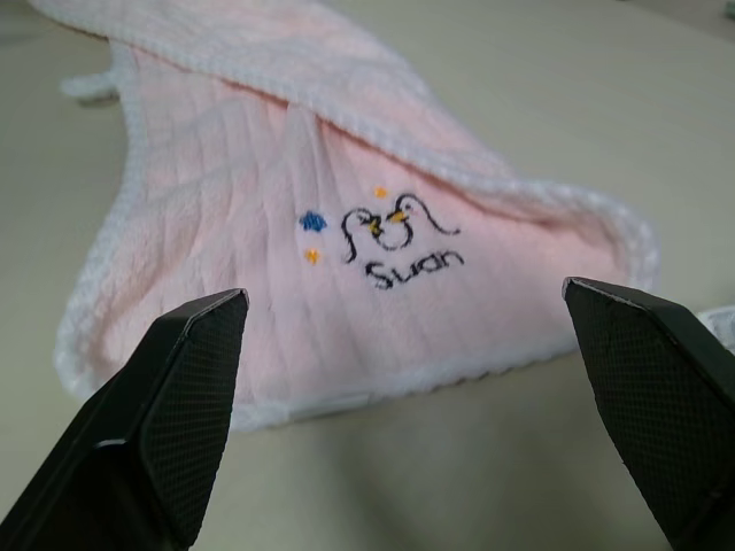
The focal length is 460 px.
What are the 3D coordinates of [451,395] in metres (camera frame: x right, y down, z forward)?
(0.031, 0.042, 0.157)

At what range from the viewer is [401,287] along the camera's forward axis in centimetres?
18.2

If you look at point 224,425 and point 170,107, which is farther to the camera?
point 170,107

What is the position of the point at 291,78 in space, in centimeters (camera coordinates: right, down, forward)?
(-4.3, -12.1, 27.8)

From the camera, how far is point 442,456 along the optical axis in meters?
0.144

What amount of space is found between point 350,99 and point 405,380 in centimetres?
17.8

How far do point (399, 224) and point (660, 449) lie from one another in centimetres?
14.7

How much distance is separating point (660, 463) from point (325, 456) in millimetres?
99

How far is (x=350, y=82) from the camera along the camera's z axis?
0.281 metres

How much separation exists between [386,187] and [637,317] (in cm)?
15.5

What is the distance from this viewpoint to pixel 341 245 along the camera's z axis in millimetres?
195

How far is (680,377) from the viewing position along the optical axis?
65 mm

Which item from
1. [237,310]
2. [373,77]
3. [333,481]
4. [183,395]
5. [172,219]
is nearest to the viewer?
[183,395]

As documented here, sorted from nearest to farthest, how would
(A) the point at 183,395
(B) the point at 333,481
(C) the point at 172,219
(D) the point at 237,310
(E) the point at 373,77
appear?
1. (A) the point at 183,395
2. (D) the point at 237,310
3. (B) the point at 333,481
4. (C) the point at 172,219
5. (E) the point at 373,77

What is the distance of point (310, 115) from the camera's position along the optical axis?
25.0cm

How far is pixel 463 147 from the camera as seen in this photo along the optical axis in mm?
244

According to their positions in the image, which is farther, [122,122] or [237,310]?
[122,122]

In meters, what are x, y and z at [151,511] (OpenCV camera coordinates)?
(-0.028, 0.032, 0.060)

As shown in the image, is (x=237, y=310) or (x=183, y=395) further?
(x=237, y=310)

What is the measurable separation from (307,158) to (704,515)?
0.665 feet

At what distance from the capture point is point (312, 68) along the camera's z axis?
28.9 cm

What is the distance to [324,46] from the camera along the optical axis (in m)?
0.315

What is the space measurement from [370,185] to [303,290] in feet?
0.225
